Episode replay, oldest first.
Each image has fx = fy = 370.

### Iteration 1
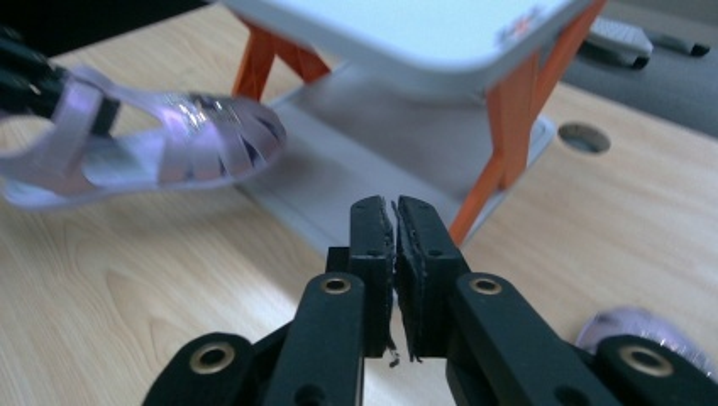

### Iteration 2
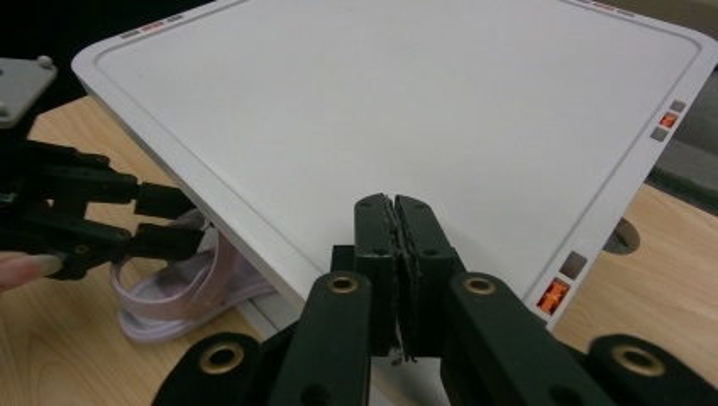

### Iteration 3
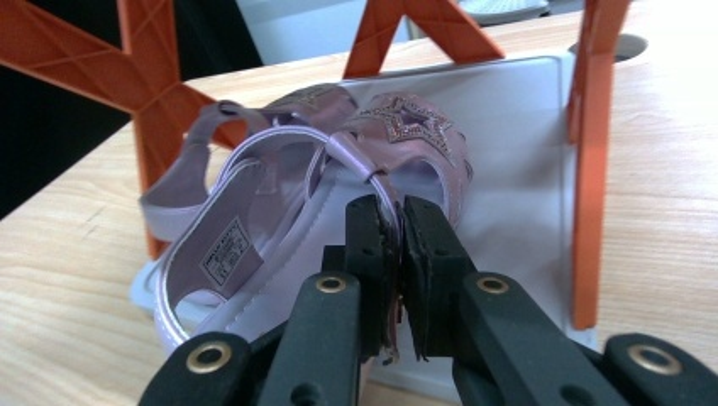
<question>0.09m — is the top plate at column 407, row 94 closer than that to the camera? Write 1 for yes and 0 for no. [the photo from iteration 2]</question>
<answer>0</answer>
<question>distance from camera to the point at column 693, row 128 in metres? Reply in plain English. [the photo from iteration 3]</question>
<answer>About 0.193m from the camera.</answer>
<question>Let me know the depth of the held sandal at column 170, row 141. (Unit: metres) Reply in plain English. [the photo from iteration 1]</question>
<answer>Roughly 0.232m.</answer>
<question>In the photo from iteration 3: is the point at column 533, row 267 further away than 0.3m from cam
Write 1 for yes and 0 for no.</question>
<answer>0</answer>
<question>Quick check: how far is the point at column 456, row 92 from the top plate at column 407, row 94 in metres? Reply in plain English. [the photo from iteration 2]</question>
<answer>My estimate is 0.022m.</answer>
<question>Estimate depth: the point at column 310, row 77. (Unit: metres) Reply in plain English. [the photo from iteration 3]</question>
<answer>I'd say 0.416m.</answer>
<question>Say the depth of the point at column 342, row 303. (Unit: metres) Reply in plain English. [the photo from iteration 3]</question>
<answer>Somewhere near 0.065m.</answer>
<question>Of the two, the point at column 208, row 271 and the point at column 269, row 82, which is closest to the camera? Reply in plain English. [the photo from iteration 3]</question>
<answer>The point at column 208, row 271 is the nearer one.</answer>
